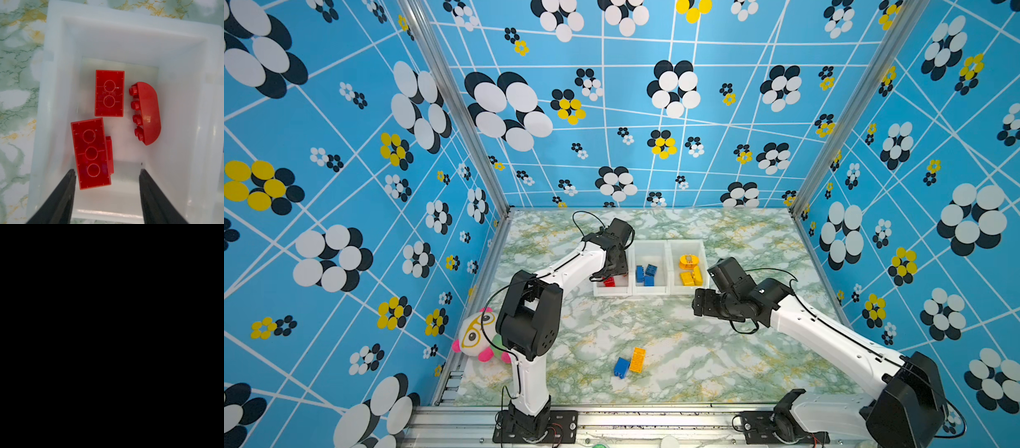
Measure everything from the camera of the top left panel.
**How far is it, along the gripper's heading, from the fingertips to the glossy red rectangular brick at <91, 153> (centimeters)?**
Approx. 3.1 centimeters

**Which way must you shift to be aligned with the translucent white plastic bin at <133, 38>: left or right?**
Right

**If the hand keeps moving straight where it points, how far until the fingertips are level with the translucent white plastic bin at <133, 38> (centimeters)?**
Approx. 4.4 centimeters

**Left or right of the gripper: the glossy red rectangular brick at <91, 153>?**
Left

